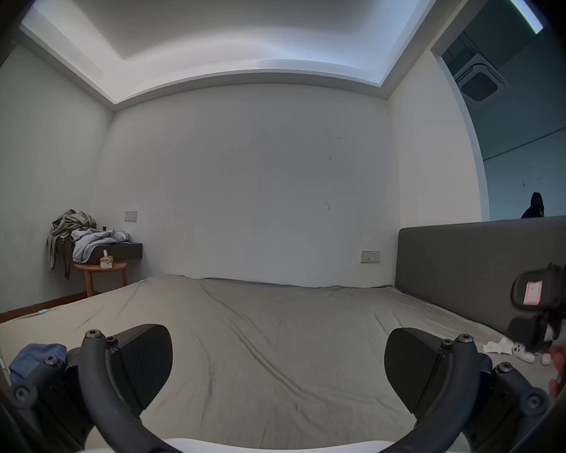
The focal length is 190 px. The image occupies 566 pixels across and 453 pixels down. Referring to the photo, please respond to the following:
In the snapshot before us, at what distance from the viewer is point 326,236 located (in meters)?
1.469

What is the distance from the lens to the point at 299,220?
1.475 meters

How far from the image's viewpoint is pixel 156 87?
4.553 feet

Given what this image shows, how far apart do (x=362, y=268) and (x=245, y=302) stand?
98.6cm

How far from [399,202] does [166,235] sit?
2078 millimetres

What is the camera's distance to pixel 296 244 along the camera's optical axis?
57.70 inches

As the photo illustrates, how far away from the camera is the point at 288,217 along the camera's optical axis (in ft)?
4.841

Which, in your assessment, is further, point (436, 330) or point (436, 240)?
point (436, 240)

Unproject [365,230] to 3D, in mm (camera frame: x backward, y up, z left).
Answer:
(-1471, -27, -676)

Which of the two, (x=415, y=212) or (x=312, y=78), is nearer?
(x=415, y=212)

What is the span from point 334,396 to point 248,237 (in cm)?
124.5

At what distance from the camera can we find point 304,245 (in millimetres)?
1465

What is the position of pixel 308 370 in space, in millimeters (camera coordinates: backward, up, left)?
(-450, -420, -76)

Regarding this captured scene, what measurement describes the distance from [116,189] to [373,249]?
256.2 cm

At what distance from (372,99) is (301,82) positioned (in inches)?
29.46

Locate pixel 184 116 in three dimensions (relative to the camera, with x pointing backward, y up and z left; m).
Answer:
(-1.516, 1.093, 0.961)

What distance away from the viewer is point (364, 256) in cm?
146.0

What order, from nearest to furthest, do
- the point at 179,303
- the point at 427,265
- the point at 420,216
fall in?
the point at 179,303 < the point at 427,265 < the point at 420,216

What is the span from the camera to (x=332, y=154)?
4.932 feet

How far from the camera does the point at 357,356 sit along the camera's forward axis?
1.677ft

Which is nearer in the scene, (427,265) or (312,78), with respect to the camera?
(427,265)

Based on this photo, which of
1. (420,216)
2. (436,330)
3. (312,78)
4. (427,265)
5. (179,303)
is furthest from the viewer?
(312,78)

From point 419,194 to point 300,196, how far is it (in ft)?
3.140
